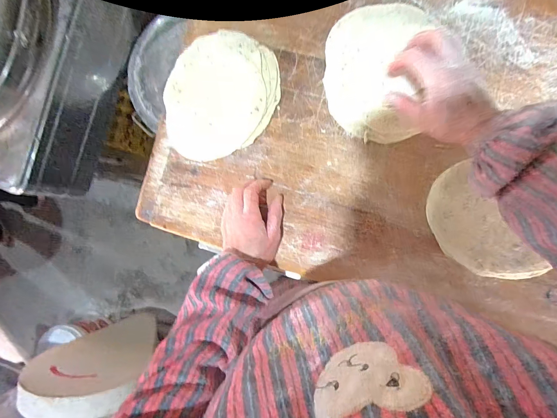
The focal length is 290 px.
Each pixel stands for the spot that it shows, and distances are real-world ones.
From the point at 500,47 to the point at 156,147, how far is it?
50.5cm

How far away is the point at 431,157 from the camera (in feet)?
1.305

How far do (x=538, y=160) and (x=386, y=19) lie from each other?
273mm

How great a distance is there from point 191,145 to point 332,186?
22.3 centimetres

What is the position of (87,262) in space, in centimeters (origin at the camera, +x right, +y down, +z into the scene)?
(-93.9, 26.2, 144.2)

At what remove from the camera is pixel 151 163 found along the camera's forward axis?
1.531ft

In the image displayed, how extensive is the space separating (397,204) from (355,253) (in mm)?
88

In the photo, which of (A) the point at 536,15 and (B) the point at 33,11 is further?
(B) the point at 33,11

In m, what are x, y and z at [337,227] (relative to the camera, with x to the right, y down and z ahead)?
(0.083, 0.026, 0.413)

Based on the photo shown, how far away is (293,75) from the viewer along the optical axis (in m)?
0.431

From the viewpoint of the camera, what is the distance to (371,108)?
393 millimetres

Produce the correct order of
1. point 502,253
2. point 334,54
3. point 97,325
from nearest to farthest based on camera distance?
point 502,253 → point 334,54 → point 97,325

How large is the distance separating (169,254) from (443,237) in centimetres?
128.6

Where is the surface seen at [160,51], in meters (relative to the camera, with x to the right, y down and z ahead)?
(-0.333, -0.445, 0.829)

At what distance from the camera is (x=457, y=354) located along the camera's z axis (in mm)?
168

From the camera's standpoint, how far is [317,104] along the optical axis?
0.424 metres

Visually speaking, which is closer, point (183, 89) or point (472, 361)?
point (472, 361)

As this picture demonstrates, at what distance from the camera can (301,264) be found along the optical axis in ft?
1.369

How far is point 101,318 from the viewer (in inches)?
55.88

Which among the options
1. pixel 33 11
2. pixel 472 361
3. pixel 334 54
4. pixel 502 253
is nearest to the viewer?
pixel 472 361

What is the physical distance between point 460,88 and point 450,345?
0.247 meters

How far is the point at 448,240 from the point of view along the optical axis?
0.383 metres

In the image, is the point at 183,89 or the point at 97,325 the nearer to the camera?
the point at 183,89
